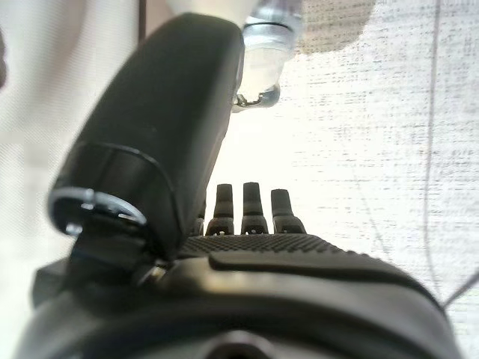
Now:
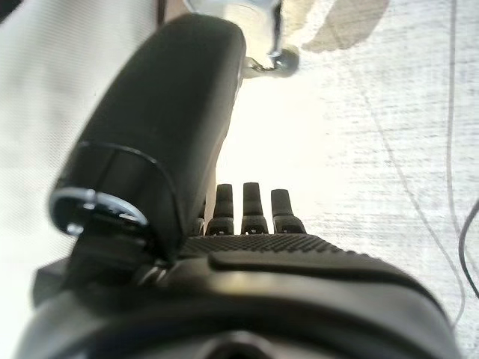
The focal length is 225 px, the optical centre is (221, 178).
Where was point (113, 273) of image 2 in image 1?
on the gripper
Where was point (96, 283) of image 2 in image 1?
on the gripper
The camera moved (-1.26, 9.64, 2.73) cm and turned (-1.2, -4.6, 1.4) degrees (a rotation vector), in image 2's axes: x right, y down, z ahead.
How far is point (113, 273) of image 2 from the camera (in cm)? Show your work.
Match in image 1: it moves with the camera, so can't triangulate
Estimated depth ≈ 5.2 cm
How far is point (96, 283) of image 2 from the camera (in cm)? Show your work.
Match in image 1: it moves with the camera, so can't triangulate
Estimated depth ≈ 5.2 cm
